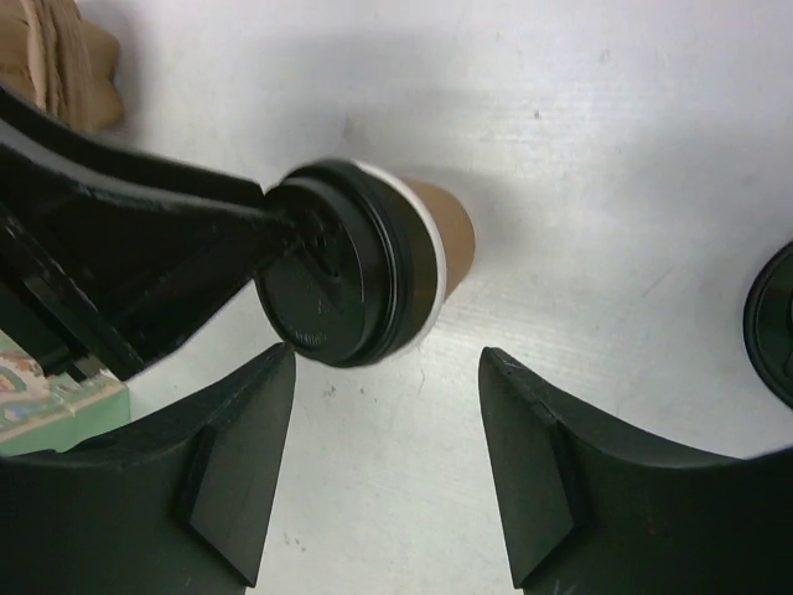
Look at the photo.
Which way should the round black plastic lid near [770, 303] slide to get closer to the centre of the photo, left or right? left
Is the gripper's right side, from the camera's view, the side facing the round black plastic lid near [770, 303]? yes
